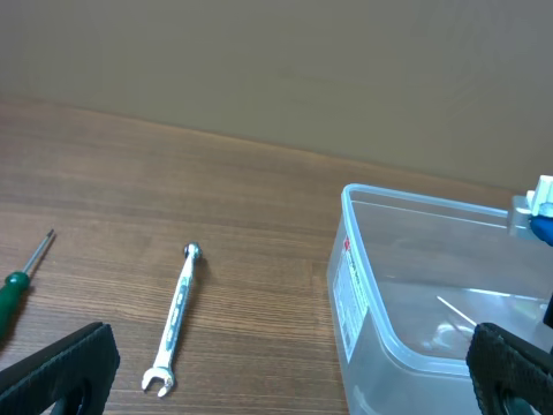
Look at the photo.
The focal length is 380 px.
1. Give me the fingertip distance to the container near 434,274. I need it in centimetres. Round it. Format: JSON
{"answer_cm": 33}
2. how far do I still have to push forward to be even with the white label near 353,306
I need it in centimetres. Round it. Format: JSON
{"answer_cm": 13}
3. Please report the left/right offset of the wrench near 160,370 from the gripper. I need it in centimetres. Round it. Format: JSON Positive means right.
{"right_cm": -9}
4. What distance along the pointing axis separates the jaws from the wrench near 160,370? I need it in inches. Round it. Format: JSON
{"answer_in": 4}
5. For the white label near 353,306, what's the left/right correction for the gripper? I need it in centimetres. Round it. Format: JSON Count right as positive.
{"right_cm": 4}
